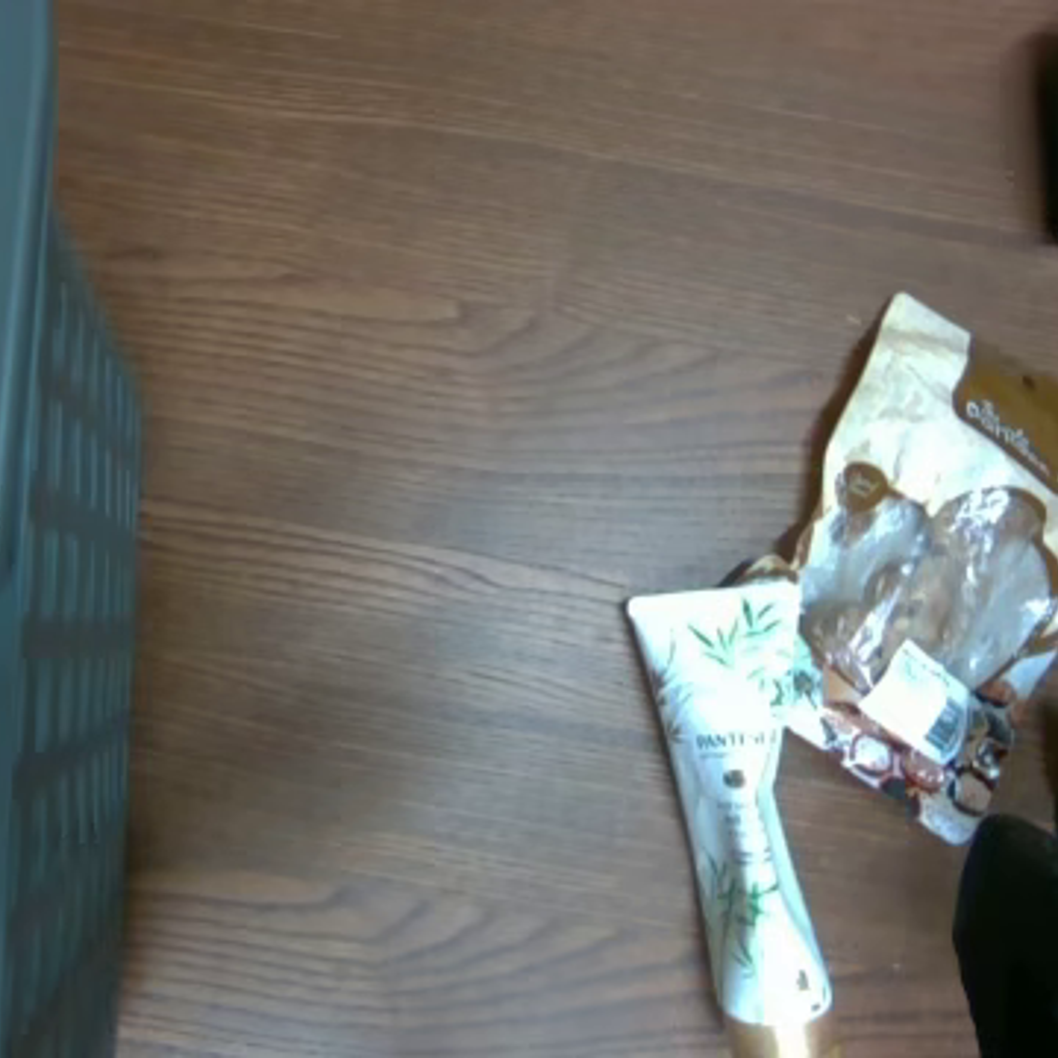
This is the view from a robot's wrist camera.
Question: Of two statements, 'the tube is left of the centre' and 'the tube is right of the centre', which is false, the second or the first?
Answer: the first

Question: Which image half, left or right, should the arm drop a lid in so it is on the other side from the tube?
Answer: left

